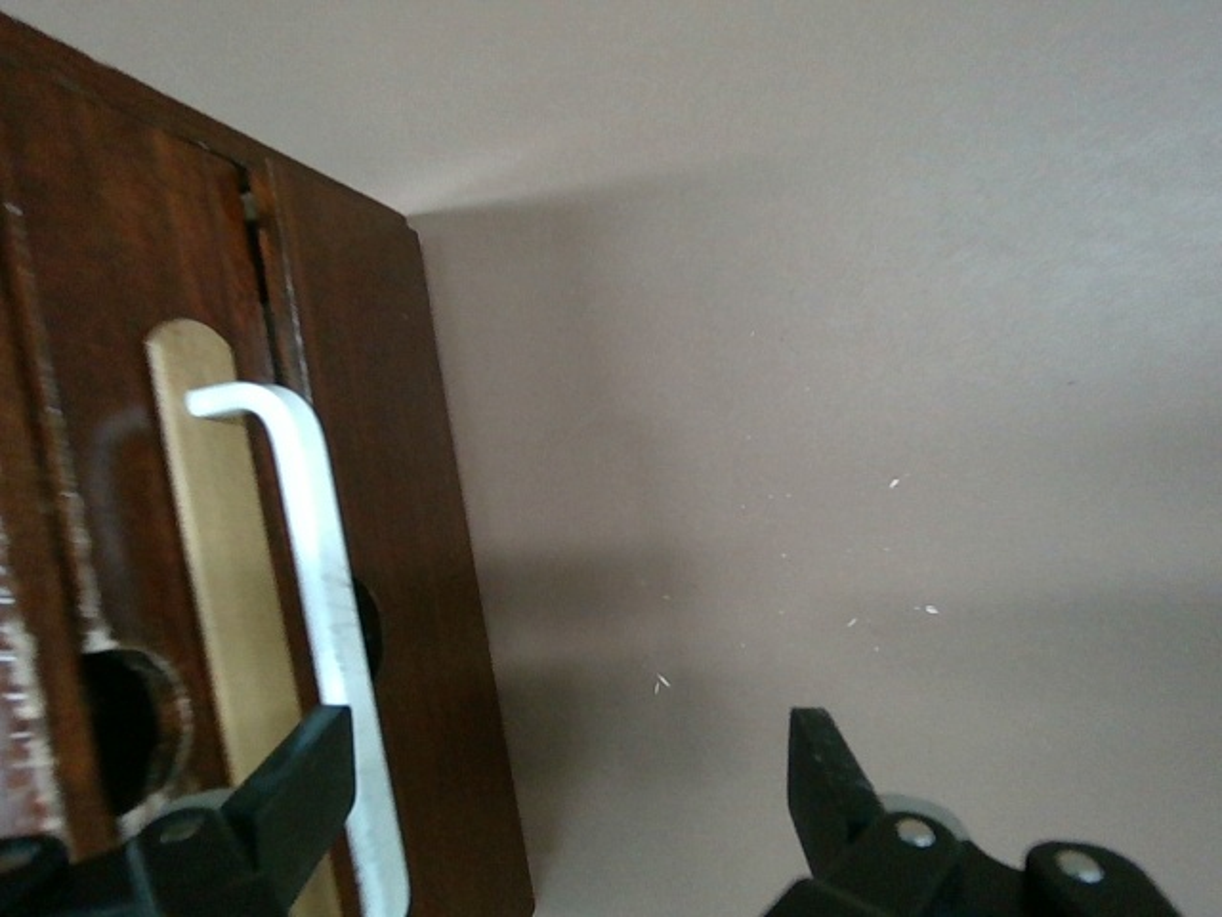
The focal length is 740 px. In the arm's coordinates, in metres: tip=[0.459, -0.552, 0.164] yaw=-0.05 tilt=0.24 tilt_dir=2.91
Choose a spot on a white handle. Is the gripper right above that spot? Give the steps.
White handle: pixel (298, 447)
Where the gripper would land: (688, 583)
Offset right in the image ≈ -0.090 m
Offset up in the image ≈ 0.068 m
Image right, in the arm's axes = (cos(yaw), sin(yaw)) = (cos(-0.05), sin(-0.05)) = (0.999, -0.050)
Image up, in the arm's axes = (-sin(yaw), cos(yaw)) = (0.050, 0.999)
Move = offset right × image right + offset up × image up = -0.090 × (0.999, -0.050) + 0.068 × (0.050, 0.999) = (-0.087, 0.072) m
Target = tip + move = (0.459, -0.552) + (-0.087, 0.072) = (0.372, -0.480) m
Length of the move = √((-0.087)² + 0.072²) = 0.113 m
Lined up (within 0.02 m)? 0.113 ≥ 0.02, so no
